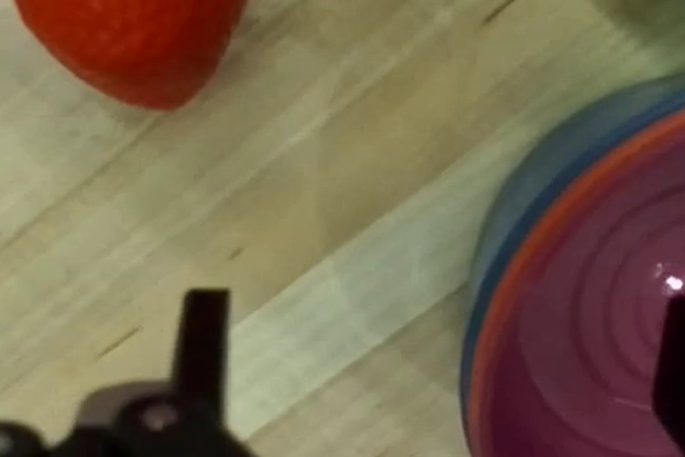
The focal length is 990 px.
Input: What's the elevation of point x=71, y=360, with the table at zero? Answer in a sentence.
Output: Measured up from the table, point x=71, y=360 is at 0.0 cm.
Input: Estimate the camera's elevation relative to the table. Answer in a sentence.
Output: The lens's height over the table is 22.0 cm.
